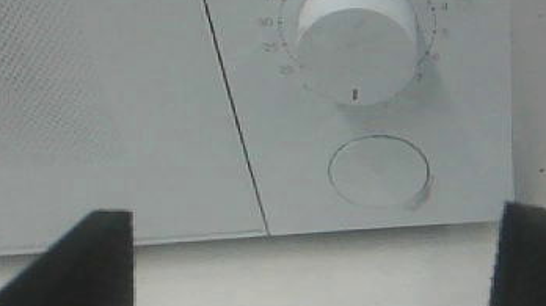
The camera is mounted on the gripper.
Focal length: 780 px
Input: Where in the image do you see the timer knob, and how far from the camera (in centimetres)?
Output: <355, 38>, 22.9 centimetres
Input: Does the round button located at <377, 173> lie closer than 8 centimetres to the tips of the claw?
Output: Nope
